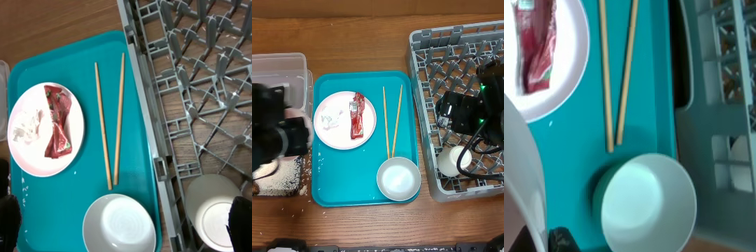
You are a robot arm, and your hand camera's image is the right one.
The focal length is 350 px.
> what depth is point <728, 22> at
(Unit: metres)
~0.401m.
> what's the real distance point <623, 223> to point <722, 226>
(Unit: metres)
~0.111m.
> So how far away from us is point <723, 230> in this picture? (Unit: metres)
~0.434m.
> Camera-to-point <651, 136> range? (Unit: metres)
~0.446m.
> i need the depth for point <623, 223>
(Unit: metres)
~0.422m.
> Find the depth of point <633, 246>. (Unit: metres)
~0.415m.
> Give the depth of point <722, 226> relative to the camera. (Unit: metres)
~0.435m.
